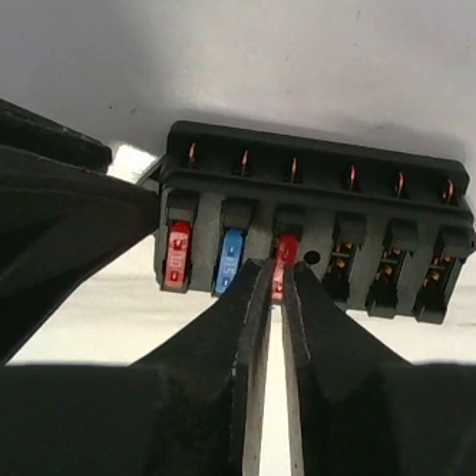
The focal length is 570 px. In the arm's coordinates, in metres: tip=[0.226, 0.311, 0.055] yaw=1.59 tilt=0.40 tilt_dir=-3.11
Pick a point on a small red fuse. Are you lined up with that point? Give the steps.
Small red fuse: pixel (178, 237)
Going straight down, the gripper lands at: (265, 272)
Gap right in the picture ~ -0.022 m
Gap up in the picture ~ 0.011 m
Picture right, in the arm's axes = (cos(yaw), sin(yaw)) = (cos(1.59), sin(1.59)) = (-0.019, 1.000)
Picture up, in the arm's axes = (-sin(yaw), cos(yaw)) = (-1.000, -0.019)
Move = gap right * picture right + gap up * picture up = -0.022 * (-0.019, 1.000) + 0.011 * (-1.000, -0.019) = (-0.011, -0.022) m
New position = tip + move = (0.226, 0.311) + (-0.011, -0.022) = (0.215, 0.289) m
Length of the move = sqrt((-0.011)**2 + (-0.022)**2) = 0.025 m
Lined up (within 0.02 m)? 0.025 >= 0.02, so no
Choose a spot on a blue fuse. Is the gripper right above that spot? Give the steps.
Blue fuse: pixel (232, 244)
Going straight down, the gripper lands at: (265, 272)
Gap right in the picture ~ -0.008 m
Gap up in the picture ~ 0.009 m
Picture right, in the arm's axes = (cos(yaw), sin(yaw)) = (cos(1.59), sin(1.59)) = (-0.019, 1.000)
Picture up, in the arm's axes = (-sin(yaw), cos(yaw)) = (-1.000, -0.019)
Move = gap right * picture right + gap up * picture up = -0.008 * (-0.019, 1.000) + 0.009 * (-1.000, -0.019) = (-0.009, -0.008) m
New position = tip + move = (0.226, 0.311) + (-0.009, -0.008) = (0.217, 0.303) m
Length of the move = sqrt((-0.009)**2 + (-0.008)**2) = 0.012 m
Lined up (within 0.02 m)? 0.012 < 0.02, so yes
